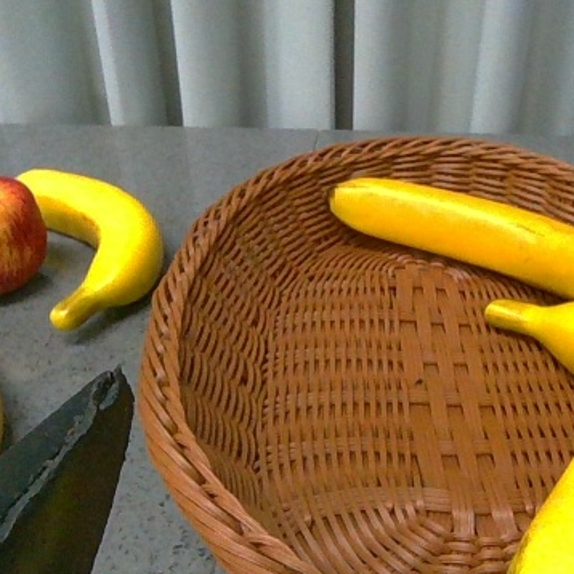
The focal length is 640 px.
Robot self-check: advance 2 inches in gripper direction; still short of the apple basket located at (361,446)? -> yes
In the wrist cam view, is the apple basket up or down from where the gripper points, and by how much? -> down: 5.7 inches
